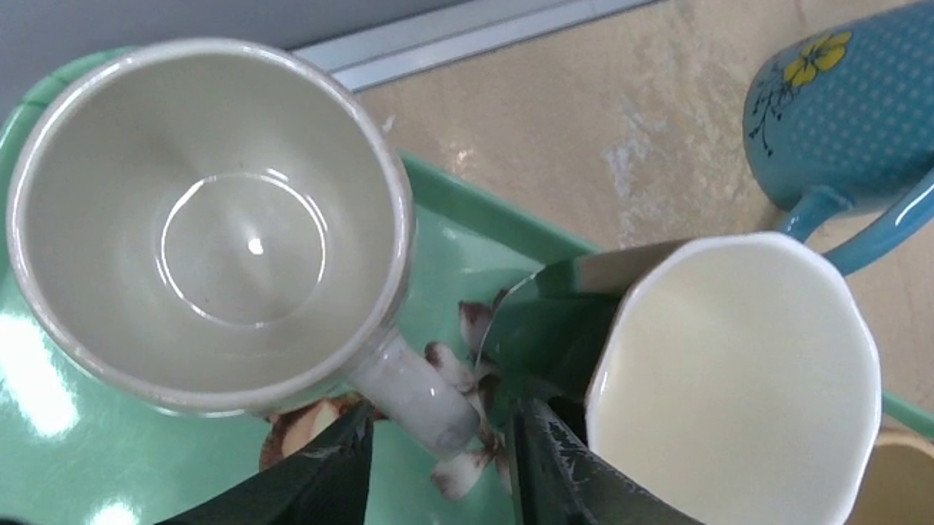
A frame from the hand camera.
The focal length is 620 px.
Q: If the gripper was sweeping leftward in the camera view to line up with the mug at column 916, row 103 and stopped now, which describes its error, stopped short or overshot?
A) stopped short
B) overshot
A: B
Q: Scanning the image from right to left, would you reach the mug before or after the gripper?
A) before
B) after
A: A
